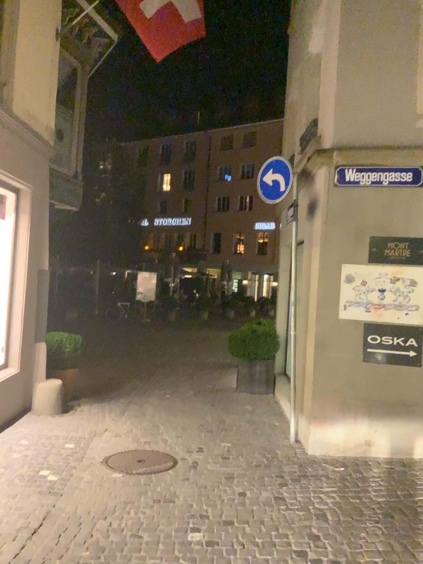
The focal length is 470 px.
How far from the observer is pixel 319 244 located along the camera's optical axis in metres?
4.96

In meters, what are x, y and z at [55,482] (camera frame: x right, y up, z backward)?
(-1.28, -1.70, -3.91)

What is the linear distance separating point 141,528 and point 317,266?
9.73ft

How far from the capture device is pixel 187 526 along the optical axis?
325 centimetres

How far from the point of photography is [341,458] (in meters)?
4.64

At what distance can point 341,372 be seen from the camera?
490cm

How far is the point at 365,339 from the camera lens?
4828mm

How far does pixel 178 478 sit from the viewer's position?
4.07 metres

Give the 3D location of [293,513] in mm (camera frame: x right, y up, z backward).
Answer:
(602, -1735, -3463)

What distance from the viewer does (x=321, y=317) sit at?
492 centimetres

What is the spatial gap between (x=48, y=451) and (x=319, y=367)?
9.31 feet

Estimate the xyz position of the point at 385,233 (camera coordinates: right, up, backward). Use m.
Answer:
(1.76, 0.42, -4.76)

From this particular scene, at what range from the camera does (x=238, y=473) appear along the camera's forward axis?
4203 mm

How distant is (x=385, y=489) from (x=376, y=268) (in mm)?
2039

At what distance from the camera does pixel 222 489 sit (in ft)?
12.7

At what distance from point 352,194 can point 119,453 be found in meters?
3.51
